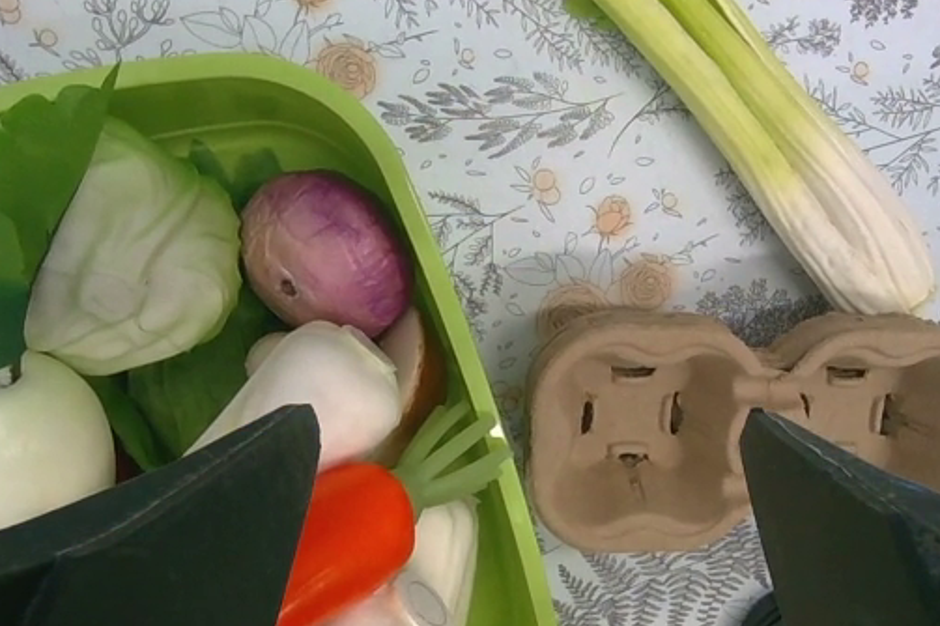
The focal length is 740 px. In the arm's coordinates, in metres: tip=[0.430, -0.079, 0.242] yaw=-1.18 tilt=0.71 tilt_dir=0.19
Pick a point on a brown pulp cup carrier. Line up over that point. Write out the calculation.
Brown pulp cup carrier: at (701, 425)
Where the gripper would land: (461, 294)
Gap right in the image ≈ 0.109 m
Gap up in the image ≈ -0.057 m
Image right, in the arm's axes = (cos(yaw), sin(yaw)) = (cos(-1.18), sin(-1.18)) = (0.381, -0.925)
Image up, in the arm's axes = (-sin(yaw), cos(yaw)) = (0.925, 0.381)
Move = gap right × image right + gap up × image up = 0.109 × (0.381, -0.925) + (-0.057) × (0.925, 0.381) = (-0.011, -0.123) m
New position = tip + move = (0.430, -0.079) + (-0.011, -0.123) = (0.419, -0.202) m
Distance to move = √((-0.011)² + (-0.123)²) = 0.123 m
Lined up before moving (within 0.02 m)? 0.123 ≥ 0.02, so no
